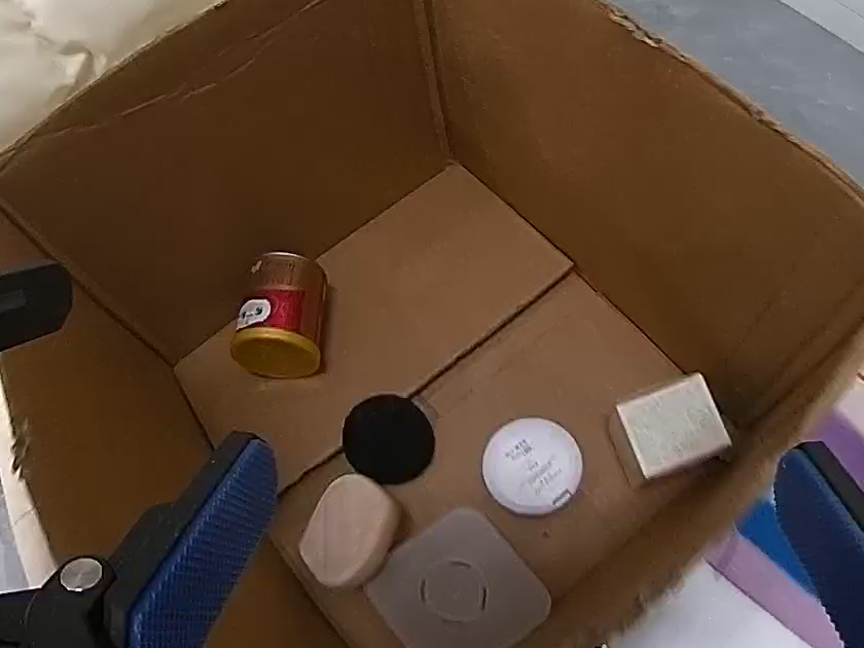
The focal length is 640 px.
1. Were the cream cube box at x=671, y=425 exchanged with an item placed at the very middle of the picture, in which direction, right or left, would the item be carried?
Right.
2. To push the black round puff away from the white round compact, which side of the black round puff does my hand go on, left or right, from the camera's view?
Right.
3. If a robot mixed up left and right and fetched what it thought was the right one of the black round puff and the white round compact in this image, which would it bring, the black round puff or the white round compact?
The black round puff.
4. Moving sideways at a steady speed, the cream cube box at x=671, y=425 would exit the picture quickest by heading which way, right or left?
Right.
